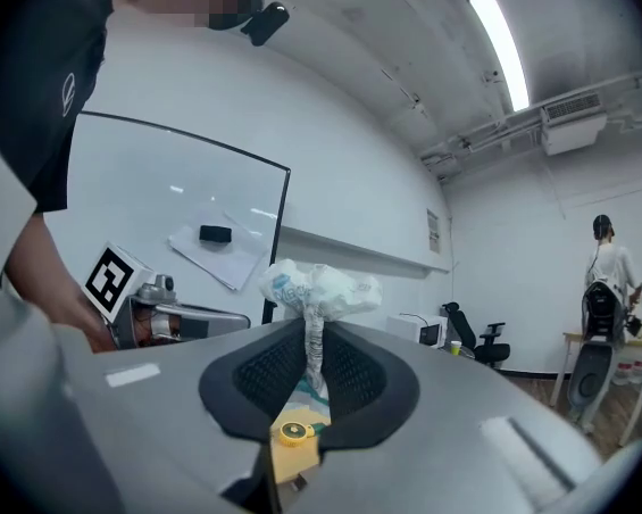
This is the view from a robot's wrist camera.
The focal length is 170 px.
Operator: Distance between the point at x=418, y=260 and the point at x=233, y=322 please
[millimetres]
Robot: approximately 1858 mm
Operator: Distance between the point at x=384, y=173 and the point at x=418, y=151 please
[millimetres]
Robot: approximately 1143 mm
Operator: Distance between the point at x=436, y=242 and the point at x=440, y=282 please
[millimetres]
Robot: approximately 684 mm
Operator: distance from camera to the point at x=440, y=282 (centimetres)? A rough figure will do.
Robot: approximately 229 cm
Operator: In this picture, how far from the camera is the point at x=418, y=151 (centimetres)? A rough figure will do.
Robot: approximately 198 cm
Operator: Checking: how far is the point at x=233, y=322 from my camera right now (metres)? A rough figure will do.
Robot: approximately 0.18 m
